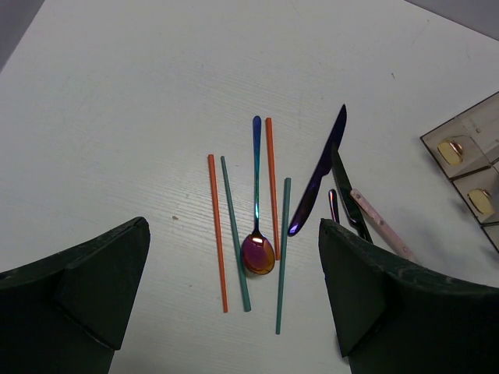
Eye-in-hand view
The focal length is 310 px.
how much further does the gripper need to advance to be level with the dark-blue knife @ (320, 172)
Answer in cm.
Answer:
19.9cm
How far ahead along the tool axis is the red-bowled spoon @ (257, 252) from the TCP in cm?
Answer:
8.5cm
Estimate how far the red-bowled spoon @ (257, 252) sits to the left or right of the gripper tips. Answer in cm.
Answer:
Right by 2.1cm
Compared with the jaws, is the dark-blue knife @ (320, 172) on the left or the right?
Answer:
Right
